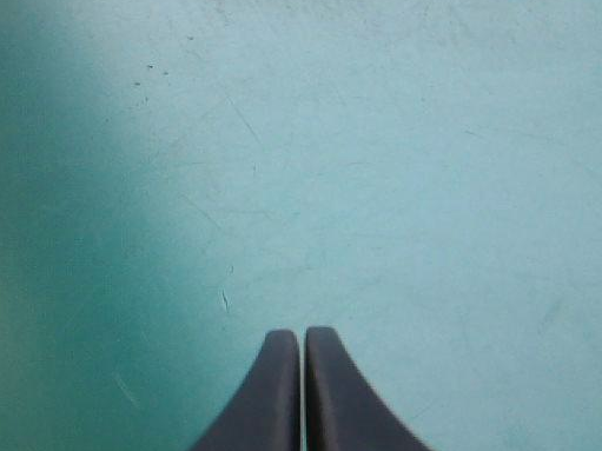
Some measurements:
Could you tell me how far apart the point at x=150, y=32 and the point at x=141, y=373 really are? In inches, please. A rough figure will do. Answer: 8 inches
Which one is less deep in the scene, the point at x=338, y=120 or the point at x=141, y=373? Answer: The point at x=141, y=373
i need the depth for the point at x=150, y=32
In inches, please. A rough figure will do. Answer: 13 inches
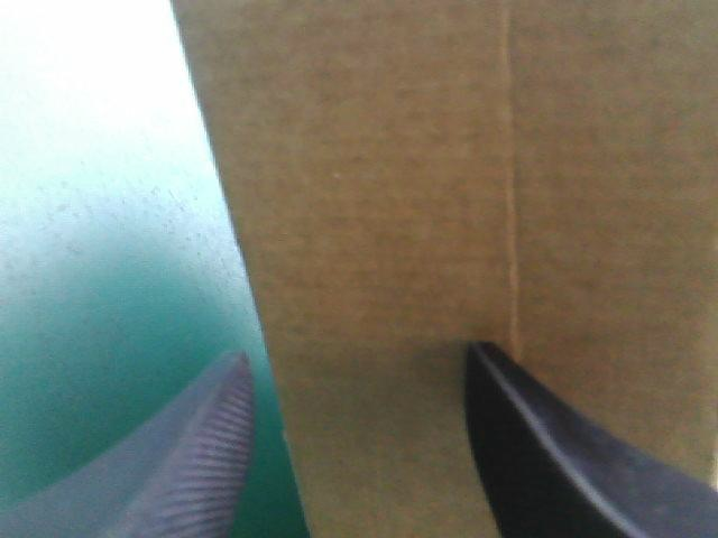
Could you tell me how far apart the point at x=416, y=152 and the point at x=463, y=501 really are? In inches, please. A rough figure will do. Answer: 3 inches
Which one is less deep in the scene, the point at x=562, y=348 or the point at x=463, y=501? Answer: The point at x=562, y=348
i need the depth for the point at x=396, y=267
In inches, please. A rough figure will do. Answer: 5 inches
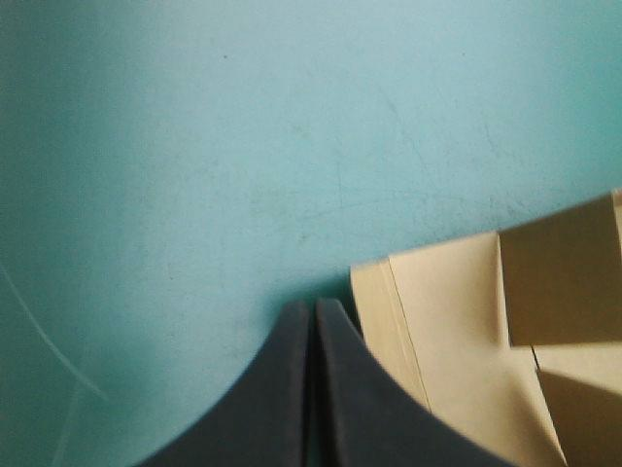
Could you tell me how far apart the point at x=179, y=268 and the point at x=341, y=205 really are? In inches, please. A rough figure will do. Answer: 5 inches
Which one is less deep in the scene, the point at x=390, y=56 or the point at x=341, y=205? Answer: The point at x=341, y=205
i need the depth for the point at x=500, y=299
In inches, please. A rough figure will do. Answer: 13 inches
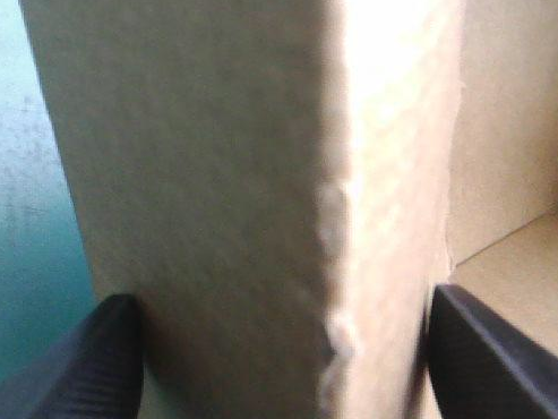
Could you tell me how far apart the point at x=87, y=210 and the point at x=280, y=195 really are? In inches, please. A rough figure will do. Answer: 3 inches
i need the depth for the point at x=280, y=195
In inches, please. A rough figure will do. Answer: 3 inches
